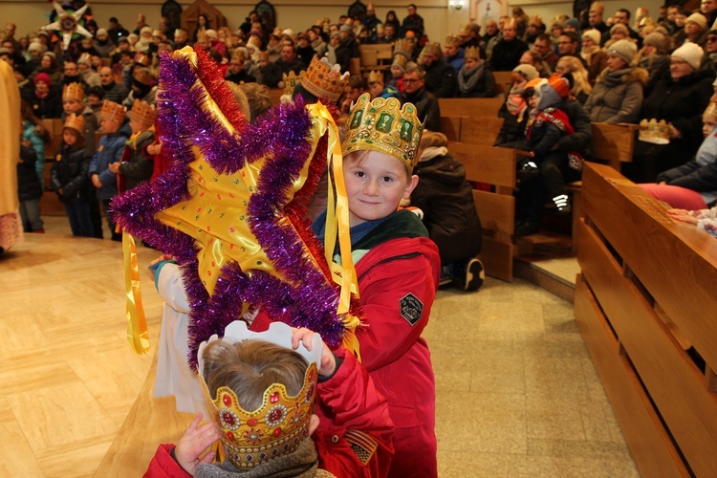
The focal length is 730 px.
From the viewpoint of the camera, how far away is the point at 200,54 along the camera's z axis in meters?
1.37

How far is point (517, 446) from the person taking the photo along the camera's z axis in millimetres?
2848

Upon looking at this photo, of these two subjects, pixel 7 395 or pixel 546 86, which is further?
pixel 546 86

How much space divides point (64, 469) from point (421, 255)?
1.44 meters

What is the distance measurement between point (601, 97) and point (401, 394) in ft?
15.5

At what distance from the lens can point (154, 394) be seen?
198 cm

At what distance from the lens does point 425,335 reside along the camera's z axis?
411 cm

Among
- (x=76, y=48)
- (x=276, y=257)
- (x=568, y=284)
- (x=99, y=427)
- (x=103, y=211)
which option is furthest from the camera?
(x=76, y=48)

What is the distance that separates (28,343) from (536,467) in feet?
7.49

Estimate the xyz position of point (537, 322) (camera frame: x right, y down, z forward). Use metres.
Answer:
(1.04, 0.49, 4.27)

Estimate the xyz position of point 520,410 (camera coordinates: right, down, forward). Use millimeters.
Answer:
(698, 739, 3158)

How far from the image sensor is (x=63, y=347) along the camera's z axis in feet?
10.8

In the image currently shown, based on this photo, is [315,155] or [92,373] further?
[92,373]

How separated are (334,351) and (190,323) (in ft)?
1.03

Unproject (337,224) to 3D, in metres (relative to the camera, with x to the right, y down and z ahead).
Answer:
(-0.04, -0.03, 1.37)

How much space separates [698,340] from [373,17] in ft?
43.6

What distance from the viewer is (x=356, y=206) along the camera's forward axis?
1584 mm

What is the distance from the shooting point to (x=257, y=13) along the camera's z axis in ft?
53.4

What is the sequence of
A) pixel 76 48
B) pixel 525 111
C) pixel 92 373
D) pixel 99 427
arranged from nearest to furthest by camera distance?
pixel 99 427, pixel 92 373, pixel 525 111, pixel 76 48

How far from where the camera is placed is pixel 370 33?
14141mm

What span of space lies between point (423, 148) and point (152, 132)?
181cm

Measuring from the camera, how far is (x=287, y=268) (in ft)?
4.18
